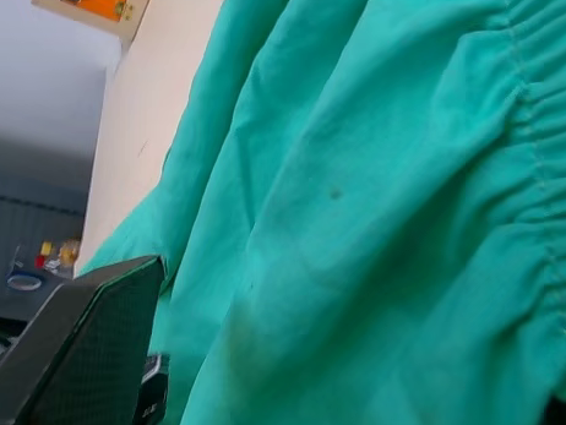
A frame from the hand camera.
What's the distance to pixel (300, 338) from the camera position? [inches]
3.6 in, roughly.

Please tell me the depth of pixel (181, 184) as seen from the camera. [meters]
Pixel (181, 184) sits about 0.197 m away.

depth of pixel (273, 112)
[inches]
I'd estimate 5.6 in.

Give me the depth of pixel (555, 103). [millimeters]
The depth is 63 mm.

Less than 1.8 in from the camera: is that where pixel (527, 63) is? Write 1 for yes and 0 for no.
0

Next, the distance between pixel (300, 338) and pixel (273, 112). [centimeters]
Around 7.4 cm.

